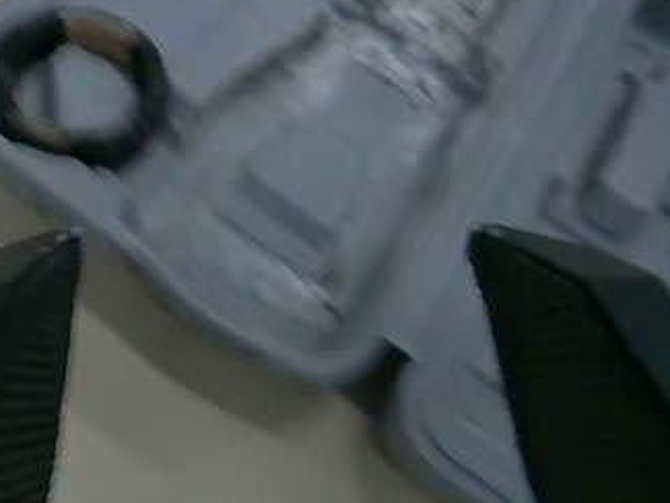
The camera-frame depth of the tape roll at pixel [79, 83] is 18.8 cm.
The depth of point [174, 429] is 17.2 cm.
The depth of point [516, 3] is 24.7 cm.
